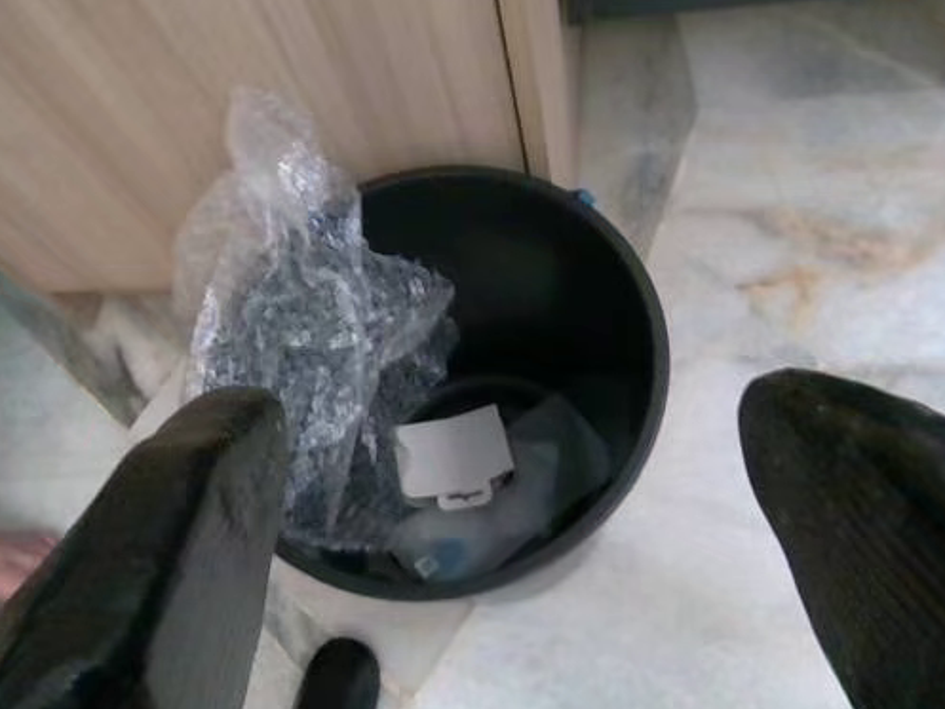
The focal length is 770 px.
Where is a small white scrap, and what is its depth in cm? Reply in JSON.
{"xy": [453, 453], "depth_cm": 64.6}
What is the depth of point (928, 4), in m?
0.78
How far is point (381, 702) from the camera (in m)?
0.66
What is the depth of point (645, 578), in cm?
64.3
